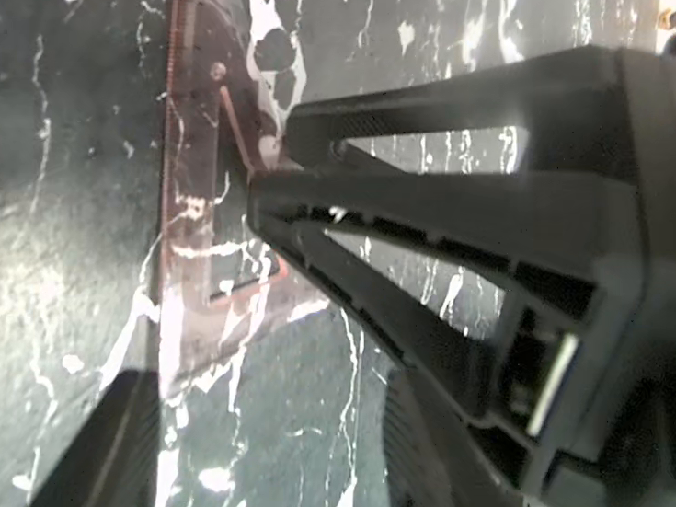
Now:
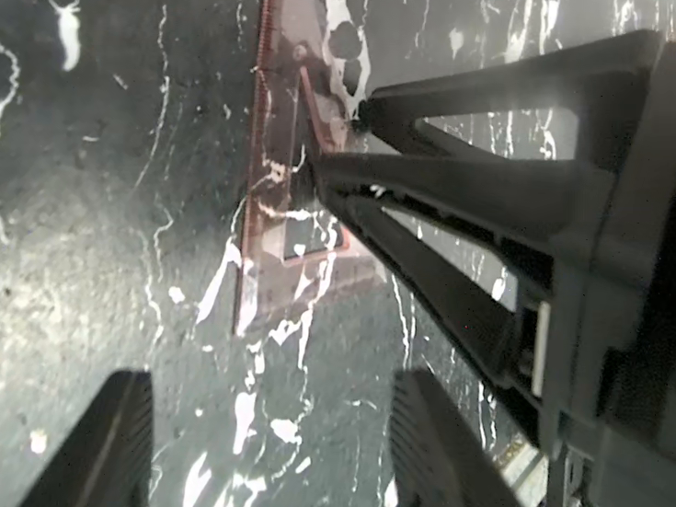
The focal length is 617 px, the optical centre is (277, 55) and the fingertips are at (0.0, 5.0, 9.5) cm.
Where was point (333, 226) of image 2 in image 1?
[266, 255]
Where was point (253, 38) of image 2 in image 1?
[159, 60]
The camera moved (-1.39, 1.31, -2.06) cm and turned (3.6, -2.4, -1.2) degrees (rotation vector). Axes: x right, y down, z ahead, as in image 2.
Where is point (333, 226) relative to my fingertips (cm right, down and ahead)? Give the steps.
Same point in image 1: (266, 255)
Lens distortion: small
Corrected for the turn = (266, 255) rotated by (-3.6, 2.4, 1.2) degrees = (287, 299)
Shift in y = 299 - 226 = 73 px
Pixels from centre = 299 - 55 = 244 px
Depth = (focal length * move down - pixels from centre * move ahead) / shift = (617 * 1.31 - 244 * (-2.06)) / 73 = (808.27 - (-502.64)) / 73 = 1310.91 / 73 = 18.0 cm
Right of the camera ≈ 1.6 cm
Down from the camera ≈ 4.7 cm
From the fingertips = (right, down, depth) - fingertips = (1.6, 4.7, 18.0) - (0.0, 5.0, 9.5) = (1.6, -0.3, 8.5) cm
Between the fingers? no
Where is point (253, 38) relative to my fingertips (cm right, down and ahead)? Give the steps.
Same point in image 1: (159, 60)
Lens distortion: small
Corrected for the turn = (159, 60) rotated by (-3.6, 2.4, 1.2) degrees = (185, 96)
Shift in x = 185 - 253 = -68 px
Pixels from centre = 185 - 277 = -92 px
Depth = (focal length * move right - pixels from centre * move ahead) / shift = (617 * (-1.39) - (-92) * (-2.06)) / (-68) = (-857.63 - 189.52) / (-68) = -1047.15 / (-68) = 15.4 cm
Right of the camera = (x - centre x) * depth / focal length = (253 - 277) * 15.4 / 617 = -0.6 cm
Down from the camera = (y - centre y) * depth / focal length = (38 - 55) * 15.4 / 617 = -0.4 cm
From the fingertips = (right, down, depth) - fingertips = (-0.6, -0.4, 15.4) - (0.0, 5.0, 9.5) = (-0.6, -5.4, 5.9) cm
Between the fingers? no
